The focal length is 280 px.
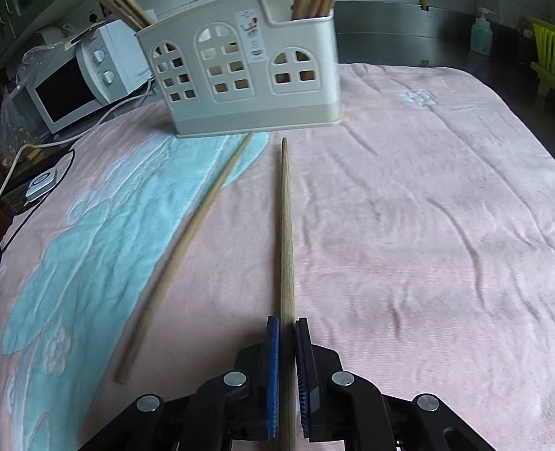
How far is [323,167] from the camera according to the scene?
21.0 centimetres

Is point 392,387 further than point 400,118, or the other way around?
point 400,118

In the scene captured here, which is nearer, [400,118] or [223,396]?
[223,396]

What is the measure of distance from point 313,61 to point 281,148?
0.280 feet

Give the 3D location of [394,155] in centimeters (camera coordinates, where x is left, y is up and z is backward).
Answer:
(-9.3, 5.8, -20.5)

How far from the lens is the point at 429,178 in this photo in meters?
0.181

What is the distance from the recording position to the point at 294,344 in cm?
11.8

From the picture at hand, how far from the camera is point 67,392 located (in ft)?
0.396

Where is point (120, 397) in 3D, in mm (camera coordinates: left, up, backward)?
(91, -94, -116)

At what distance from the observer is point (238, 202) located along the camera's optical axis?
201 millimetres

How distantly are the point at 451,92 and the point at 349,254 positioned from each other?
30.4 cm

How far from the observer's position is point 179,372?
123 mm

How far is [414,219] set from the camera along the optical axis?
0.158 m

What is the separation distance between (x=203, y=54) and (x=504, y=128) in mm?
320

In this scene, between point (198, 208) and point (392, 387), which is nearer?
point (392, 387)

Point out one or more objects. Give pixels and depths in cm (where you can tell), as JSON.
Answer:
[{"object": "wooden chopstick", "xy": [286, 229], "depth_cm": 17.0}, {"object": "white utensil holder", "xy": [257, 70], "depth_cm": 22.6}, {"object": "soap bottle", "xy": [482, 34]}]

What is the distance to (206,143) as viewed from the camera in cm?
28.0

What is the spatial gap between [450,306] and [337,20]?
3.125 ft
